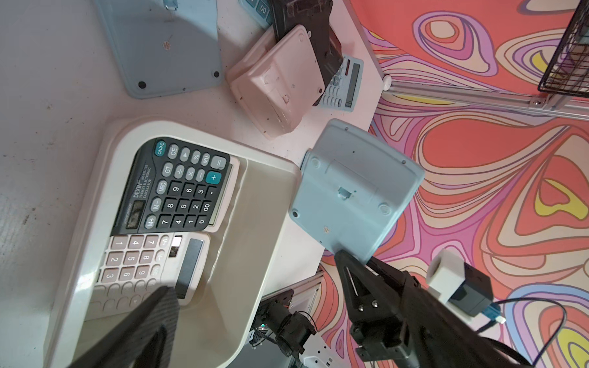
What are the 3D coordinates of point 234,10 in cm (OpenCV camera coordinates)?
(-8.5, -23.1, 30.8)

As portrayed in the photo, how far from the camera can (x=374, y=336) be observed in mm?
256

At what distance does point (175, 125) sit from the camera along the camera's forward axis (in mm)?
167

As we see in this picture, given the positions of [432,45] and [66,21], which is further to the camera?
[432,45]

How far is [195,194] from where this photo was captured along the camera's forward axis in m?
0.308

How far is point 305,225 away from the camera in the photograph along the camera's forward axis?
29.8 centimetres

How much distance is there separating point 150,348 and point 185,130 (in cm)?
13.9

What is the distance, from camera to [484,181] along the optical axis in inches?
24.73

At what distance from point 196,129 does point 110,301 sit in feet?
0.883

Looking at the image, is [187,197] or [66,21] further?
[187,197]

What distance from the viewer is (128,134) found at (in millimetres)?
148

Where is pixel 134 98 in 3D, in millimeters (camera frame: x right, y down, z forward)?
(-186, -93, 260)

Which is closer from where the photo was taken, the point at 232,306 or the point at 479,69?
the point at 232,306

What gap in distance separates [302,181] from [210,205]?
0.484 ft

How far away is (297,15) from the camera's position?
1.038 ft

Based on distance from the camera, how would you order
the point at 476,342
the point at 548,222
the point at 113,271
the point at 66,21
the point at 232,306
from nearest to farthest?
the point at 476,342 → the point at 66,21 → the point at 113,271 → the point at 232,306 → the point at 548,222

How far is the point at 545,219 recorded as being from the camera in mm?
546

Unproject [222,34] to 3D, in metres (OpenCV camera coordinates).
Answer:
(-0.100, -0.198, 0.307)

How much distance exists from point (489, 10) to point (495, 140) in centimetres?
36.5

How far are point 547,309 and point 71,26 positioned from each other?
39.06 inches

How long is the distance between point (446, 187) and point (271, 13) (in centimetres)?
67.7

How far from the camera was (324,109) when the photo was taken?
1.783 ft

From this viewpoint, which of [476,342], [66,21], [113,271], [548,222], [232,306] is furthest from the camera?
[548,222]
